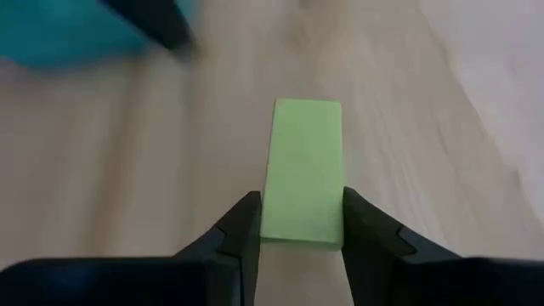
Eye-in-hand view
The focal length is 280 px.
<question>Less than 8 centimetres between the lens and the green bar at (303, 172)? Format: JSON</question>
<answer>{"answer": false}</answer>
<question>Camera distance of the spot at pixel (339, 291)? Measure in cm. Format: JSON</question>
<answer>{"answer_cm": 13.1}</answer>
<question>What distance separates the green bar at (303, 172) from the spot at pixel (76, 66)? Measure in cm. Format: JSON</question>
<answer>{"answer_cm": 25.3}</answer>
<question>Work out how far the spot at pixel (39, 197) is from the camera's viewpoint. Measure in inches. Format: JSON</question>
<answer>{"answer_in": 7.2}</answer>
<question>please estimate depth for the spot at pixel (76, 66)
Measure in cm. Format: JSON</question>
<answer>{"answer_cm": 24.7}</answer>
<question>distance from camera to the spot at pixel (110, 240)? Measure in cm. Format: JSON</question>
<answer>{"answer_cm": 16.0}</answer>
